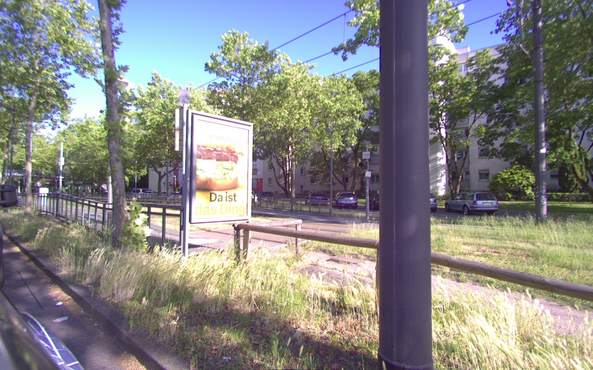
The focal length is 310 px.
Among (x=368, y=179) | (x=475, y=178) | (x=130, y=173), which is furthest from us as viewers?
(x=130, y=173)

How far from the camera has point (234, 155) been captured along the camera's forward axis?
5972 millimetres

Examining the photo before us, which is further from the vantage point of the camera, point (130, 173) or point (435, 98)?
point (130, 173)

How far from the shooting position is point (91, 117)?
4904 centimetres

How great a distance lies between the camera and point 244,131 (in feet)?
20.3

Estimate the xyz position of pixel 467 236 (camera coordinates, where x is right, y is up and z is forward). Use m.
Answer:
(5.34, -1.54, 9.38)

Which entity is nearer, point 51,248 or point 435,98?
point 435,98

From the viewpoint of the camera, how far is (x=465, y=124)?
3938cm

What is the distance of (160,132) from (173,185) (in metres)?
45.6

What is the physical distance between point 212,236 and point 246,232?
3.67 feet

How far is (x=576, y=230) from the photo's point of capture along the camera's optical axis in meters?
8.45

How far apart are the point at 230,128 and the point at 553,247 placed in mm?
6906

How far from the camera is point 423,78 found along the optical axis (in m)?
1.93

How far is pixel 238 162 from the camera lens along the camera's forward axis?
6.03m

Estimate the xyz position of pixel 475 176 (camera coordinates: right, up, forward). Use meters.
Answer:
(22.86, 0.94, 38.37)

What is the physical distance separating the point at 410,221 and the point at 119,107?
40.1 feet

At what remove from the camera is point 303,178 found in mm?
53786

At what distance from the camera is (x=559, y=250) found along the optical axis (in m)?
6.23

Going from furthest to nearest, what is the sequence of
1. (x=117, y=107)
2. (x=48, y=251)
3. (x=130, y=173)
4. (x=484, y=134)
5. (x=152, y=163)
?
(x=130, y=173)
(x=152, y=163)
(x=484, y=134)
(x=48, y=251)
(x=117, y=107)

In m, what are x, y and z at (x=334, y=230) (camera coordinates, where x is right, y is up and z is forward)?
(1.53, -1.64, 11.23)

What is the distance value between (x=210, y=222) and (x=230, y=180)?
33.3 inches

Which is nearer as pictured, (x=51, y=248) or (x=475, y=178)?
(x=51, y=248)

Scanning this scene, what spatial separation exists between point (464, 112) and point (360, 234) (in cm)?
2544
